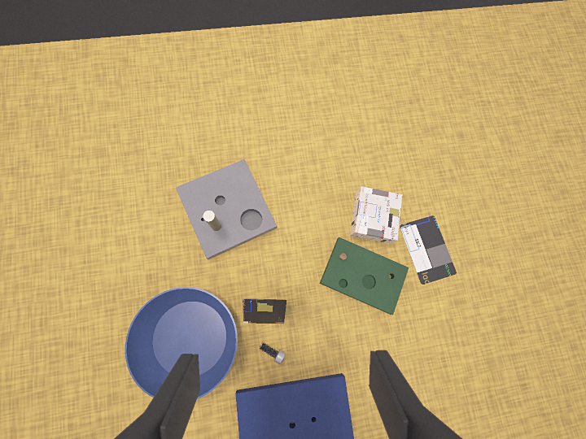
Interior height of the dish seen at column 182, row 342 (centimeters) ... 4 cm
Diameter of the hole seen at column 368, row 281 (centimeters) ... 2 cm
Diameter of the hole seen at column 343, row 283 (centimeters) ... 1 cm
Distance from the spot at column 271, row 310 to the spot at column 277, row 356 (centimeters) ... 6 cm
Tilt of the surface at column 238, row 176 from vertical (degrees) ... 90°
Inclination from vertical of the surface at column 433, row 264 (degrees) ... 90°
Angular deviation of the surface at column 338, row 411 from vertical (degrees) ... 90°
